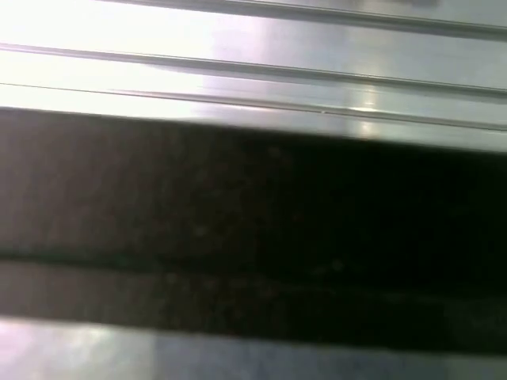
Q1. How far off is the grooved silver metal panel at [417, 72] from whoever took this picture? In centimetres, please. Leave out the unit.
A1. 19.7

